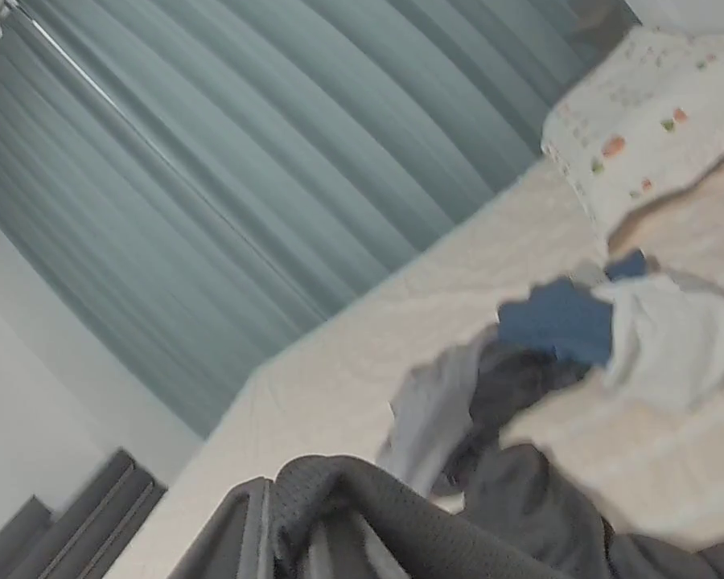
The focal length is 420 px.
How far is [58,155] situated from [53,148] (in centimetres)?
5.5

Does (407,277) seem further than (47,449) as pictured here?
No

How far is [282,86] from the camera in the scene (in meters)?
1.53

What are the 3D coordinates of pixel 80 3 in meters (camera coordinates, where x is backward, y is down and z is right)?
(-1.438, -1.397, -1.300)

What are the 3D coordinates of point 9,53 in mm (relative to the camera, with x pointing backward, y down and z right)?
(-1629, -1383, -1986)

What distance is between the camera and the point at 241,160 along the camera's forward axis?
5.668 feet

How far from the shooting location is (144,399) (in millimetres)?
2706

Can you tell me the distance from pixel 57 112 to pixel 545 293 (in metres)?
2.46

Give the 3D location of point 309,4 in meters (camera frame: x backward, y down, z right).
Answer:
(-1.347, -1.059, -0.157)

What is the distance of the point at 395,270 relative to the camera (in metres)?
1.84

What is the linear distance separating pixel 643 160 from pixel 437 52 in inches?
40.04

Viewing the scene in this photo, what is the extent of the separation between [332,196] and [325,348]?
2.209 feet

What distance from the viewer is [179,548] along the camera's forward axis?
2.929ft

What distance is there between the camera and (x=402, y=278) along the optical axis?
1383 millimetres

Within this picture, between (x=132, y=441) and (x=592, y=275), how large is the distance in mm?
2910

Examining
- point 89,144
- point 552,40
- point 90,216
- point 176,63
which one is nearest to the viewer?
point 552,40

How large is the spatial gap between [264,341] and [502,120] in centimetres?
159.1

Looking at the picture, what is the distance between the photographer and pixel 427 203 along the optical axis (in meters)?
1.67

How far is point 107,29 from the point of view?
1.49 metres

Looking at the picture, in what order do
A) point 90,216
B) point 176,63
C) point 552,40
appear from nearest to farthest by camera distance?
point 552,40, point 176,63, point 90,216

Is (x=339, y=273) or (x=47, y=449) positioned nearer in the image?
(x=339, y=273)

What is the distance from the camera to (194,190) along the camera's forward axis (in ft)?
6.08

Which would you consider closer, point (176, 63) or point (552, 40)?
point (552, 40)
